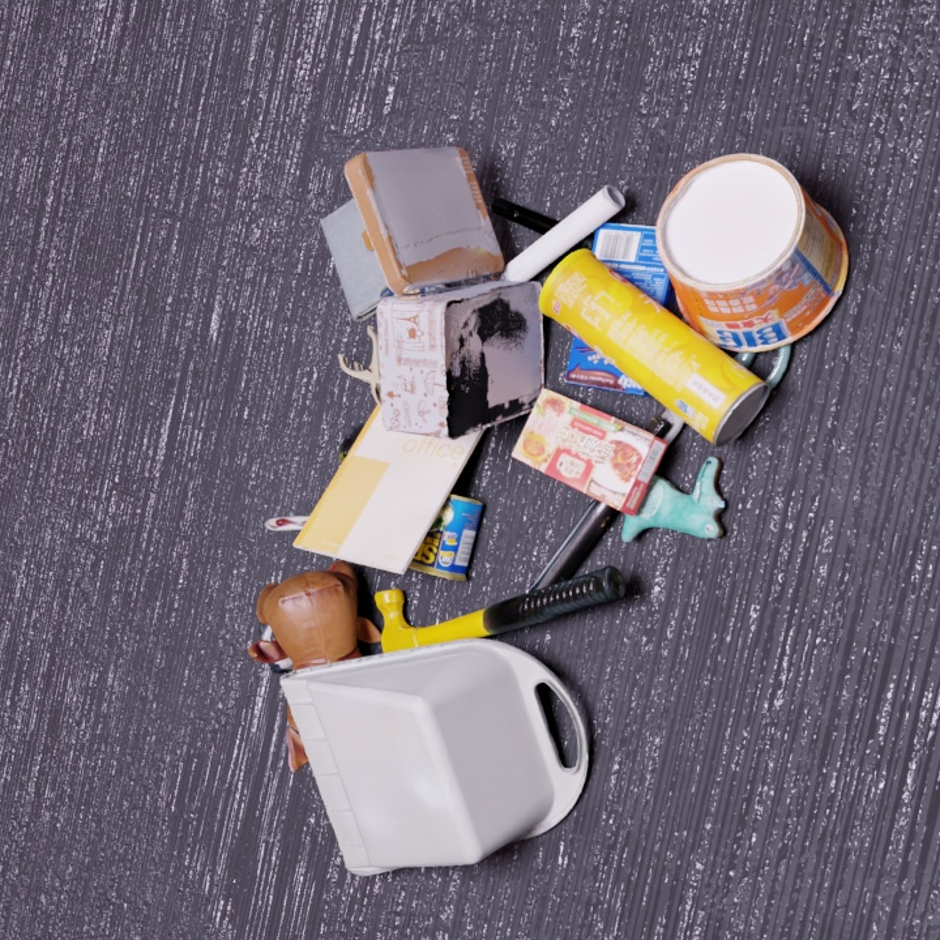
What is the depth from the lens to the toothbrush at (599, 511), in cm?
112.6
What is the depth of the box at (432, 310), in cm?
112.7
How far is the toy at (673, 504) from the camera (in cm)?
108.4
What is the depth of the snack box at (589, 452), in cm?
112.3
